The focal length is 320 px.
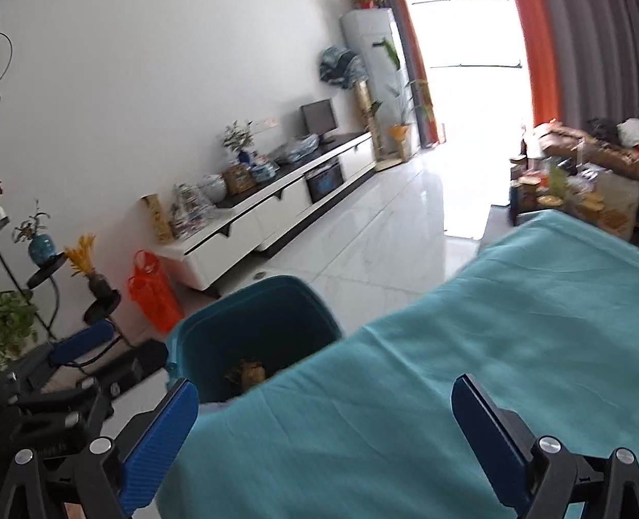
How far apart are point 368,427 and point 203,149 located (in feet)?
6.629

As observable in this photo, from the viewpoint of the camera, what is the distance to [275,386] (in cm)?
20.5

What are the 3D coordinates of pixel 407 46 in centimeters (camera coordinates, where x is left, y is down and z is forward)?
(-97.4, -248.1, 289.9)

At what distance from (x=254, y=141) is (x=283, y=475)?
2310 mm

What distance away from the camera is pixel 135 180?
4.928ft

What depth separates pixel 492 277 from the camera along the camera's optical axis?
0.243m

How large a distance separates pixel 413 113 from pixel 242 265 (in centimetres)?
267.2

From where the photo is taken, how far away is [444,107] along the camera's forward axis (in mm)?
3437

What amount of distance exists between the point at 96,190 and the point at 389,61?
2972 millimetres

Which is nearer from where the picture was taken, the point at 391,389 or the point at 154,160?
the point at 391,389

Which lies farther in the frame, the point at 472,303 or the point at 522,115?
the point at 522,115

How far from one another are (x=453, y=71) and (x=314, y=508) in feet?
13.726

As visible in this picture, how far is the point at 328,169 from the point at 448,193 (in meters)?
0.929

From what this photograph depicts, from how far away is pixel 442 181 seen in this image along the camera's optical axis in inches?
96.71

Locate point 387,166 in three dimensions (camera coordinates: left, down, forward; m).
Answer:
(-0.674, -0.939, 3.002)

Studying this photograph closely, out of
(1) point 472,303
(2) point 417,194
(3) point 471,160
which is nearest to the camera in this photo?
(1) point 472,303

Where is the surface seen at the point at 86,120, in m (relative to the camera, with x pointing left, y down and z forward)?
(1.233, -0.782, 1.207)

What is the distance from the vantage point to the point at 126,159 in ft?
4.712

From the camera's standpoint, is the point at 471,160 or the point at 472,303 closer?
the point at 472,303

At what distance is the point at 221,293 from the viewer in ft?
5.565

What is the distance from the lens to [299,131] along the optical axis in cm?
256.0

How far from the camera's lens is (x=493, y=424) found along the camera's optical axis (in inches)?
2.86

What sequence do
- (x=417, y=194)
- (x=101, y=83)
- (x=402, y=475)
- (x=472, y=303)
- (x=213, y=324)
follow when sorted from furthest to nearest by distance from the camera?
1. (x=417, y=194)
2. (x=101, y=83)
3. (x=213, y=324)
4. (x=472, y=303)
5. (x=402, y=475)
